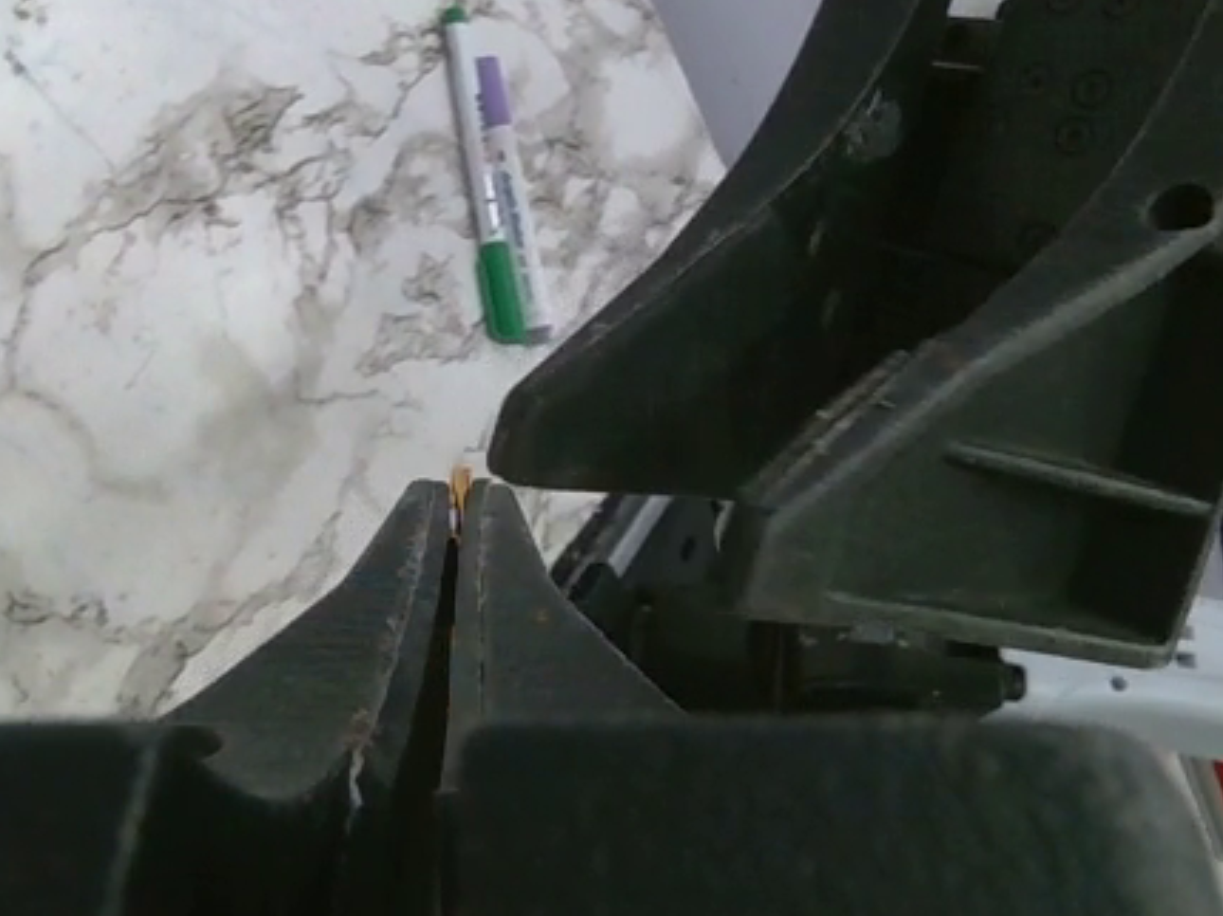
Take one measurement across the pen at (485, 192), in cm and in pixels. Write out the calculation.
Physical size ≈ 14.3 cm
Opposite edges: (458, 5), (507, 343)
Apparent size = sqrt((507 - 458)^2 + (343 - 5)^2) = 342 px
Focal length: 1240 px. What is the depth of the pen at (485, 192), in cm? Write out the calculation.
Depth = focal length * physical size / apparent size = 1240 * 14.3 / 342 = 51.8 cm
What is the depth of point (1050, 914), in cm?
3.1
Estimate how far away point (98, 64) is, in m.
0.366
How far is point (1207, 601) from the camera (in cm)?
43.1
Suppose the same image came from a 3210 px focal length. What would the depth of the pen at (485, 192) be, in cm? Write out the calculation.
Depth = focal length * physical size / apparent size = 3210 * 14.3 / 342 = 134.2 cm
